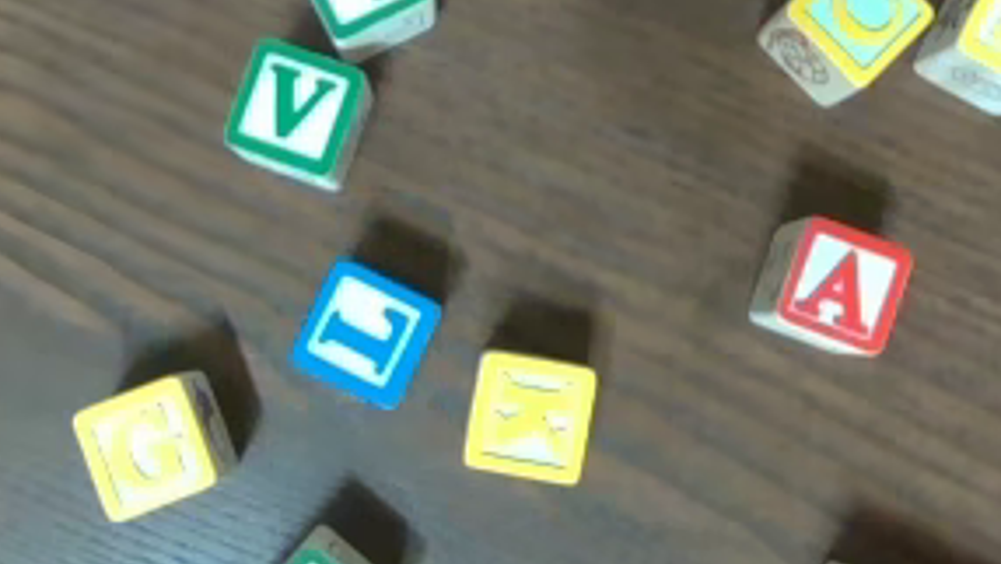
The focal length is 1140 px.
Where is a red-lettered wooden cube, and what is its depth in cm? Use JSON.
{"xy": [834, 274], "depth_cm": 29.6}
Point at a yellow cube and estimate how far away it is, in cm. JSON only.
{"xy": [523, 436], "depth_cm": 29.3}
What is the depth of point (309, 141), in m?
0.297
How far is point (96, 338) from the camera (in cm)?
32.5
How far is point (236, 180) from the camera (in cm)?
32.7
